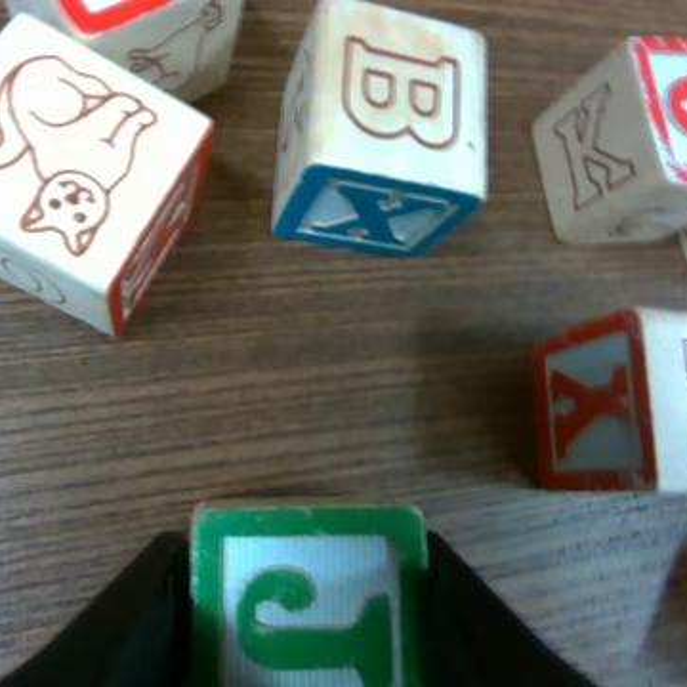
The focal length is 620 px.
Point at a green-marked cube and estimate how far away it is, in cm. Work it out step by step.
Pixel: (310, 571)
Opposite edges: (193, 596), (416, 596)
Apparent size = 416 − 193 = 223 px
Real size ≈ 2.9 cm
Depth = focal length × real size ÷ apparent size = 620 × 2.9 ÷ 223 = 8.1 cm
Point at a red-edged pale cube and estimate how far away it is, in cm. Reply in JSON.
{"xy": [653, 140], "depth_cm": 10.8}
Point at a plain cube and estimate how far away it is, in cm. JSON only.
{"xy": [50, 170], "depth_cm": 8.0}
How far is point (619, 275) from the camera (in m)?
0.139
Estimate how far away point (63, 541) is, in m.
0.100
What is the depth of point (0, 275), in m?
0.101
